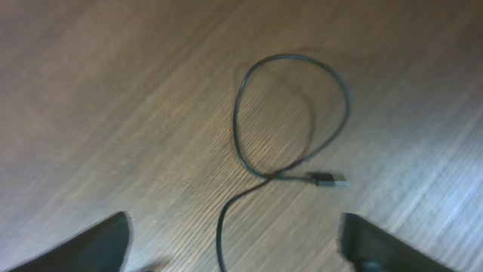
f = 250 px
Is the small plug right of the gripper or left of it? Relative to my fingers, the small plug is on my right.
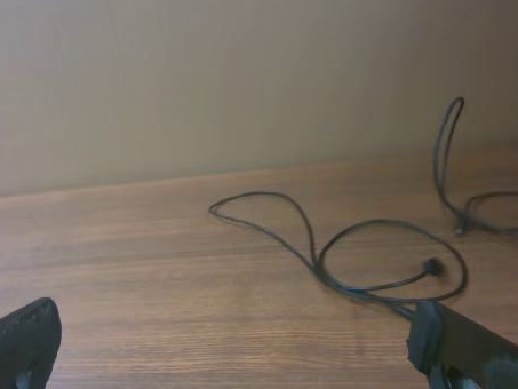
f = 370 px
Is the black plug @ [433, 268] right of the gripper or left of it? Relative to my fingers, the black plug @ [433, 268] is on my right.
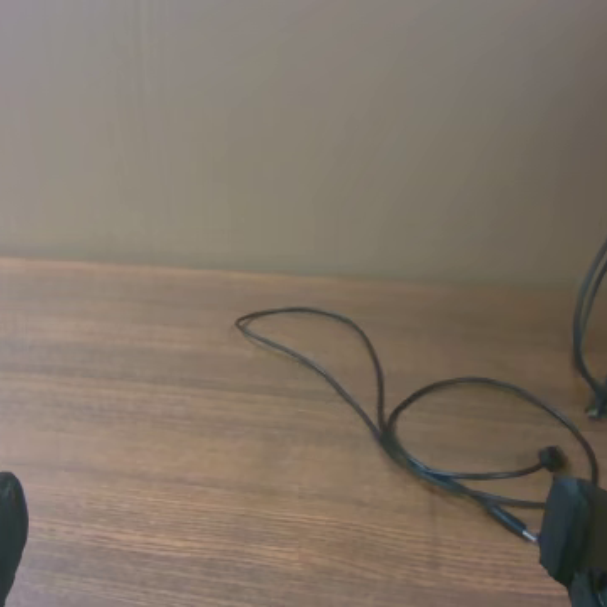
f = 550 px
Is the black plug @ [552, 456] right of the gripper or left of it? Relative to my fingers, the black plug @ [552, 456] is on my right.
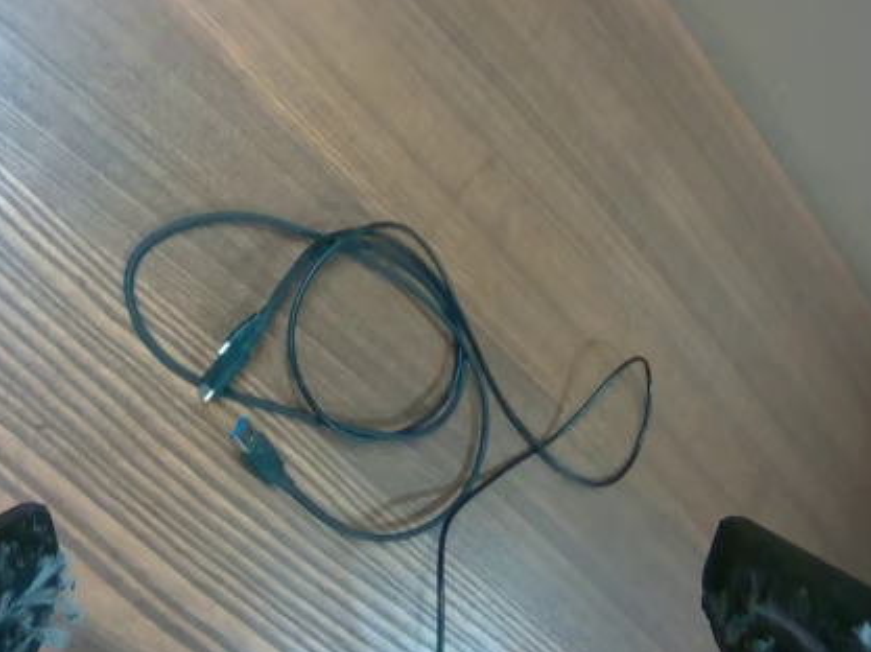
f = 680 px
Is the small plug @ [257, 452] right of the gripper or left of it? Relative to my fingers, the small plug @ [257, 452] is on my left.
